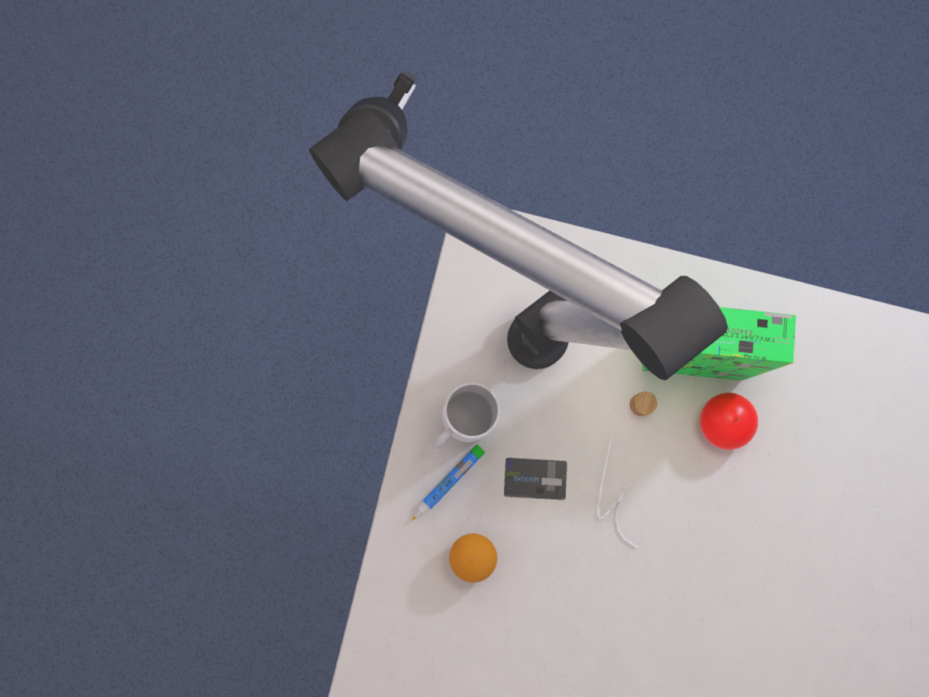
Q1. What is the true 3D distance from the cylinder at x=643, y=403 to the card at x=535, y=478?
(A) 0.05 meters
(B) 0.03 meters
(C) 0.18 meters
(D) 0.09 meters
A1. C

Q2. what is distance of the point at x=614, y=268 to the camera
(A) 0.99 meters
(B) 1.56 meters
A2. A

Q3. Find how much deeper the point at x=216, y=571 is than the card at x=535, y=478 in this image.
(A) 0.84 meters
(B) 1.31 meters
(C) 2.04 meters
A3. A

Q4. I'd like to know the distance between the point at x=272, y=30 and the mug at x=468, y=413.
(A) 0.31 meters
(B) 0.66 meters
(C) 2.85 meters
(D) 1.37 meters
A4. D

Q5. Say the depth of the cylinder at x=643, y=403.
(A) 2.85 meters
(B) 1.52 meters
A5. B

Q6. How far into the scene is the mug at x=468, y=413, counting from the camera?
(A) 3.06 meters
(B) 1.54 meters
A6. B

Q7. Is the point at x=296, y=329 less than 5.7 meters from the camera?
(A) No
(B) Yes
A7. B

